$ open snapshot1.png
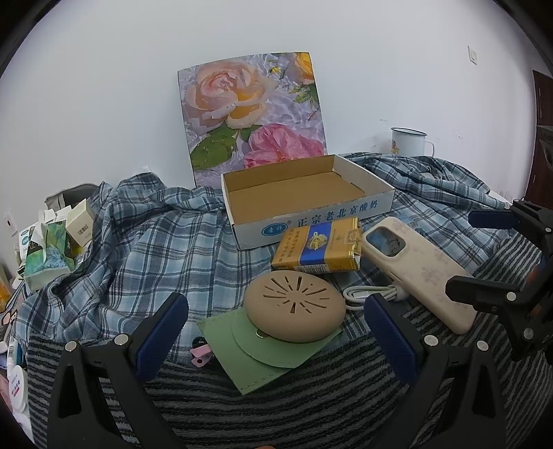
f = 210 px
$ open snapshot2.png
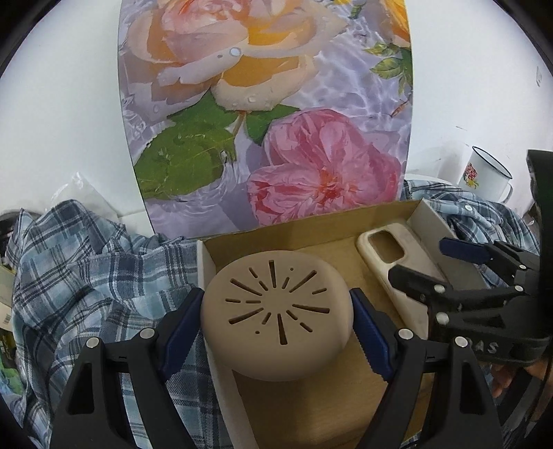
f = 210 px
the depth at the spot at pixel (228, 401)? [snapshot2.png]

About 8.9 centimeters

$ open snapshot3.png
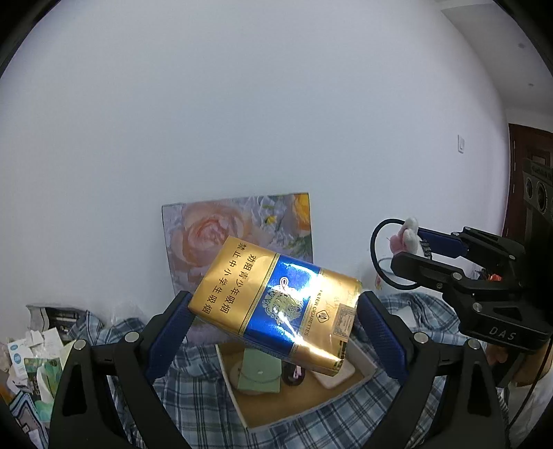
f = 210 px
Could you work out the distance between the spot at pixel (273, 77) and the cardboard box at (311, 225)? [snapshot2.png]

About 13.3 centimeters

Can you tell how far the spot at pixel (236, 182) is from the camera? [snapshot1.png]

About 38.9 centimeters

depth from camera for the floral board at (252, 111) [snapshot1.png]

About 39.0 centimeters

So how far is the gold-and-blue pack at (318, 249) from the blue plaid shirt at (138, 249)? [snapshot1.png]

About 23.7 centimeters

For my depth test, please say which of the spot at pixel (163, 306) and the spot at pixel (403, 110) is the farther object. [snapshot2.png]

The spot at pixel (403, 110)

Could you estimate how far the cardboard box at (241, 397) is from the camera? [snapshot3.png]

About 28.0 centimeters

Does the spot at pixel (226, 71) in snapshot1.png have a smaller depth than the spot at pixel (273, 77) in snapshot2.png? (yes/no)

No

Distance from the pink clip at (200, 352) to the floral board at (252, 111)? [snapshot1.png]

About 43.1 centimeters

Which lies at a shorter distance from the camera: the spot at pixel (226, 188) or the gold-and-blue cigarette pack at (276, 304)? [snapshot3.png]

The gold-and-blue cigarette pack at (276, 304)

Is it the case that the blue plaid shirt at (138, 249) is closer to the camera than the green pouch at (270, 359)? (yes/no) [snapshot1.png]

No

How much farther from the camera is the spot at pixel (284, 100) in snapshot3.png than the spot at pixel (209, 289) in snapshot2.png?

28.2 centimeters

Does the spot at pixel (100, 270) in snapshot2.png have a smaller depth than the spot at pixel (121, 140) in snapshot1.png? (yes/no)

Yes

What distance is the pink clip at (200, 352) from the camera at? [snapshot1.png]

About 12.1 centimeters

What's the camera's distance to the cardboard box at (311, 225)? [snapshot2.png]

About 17.9 centimeters

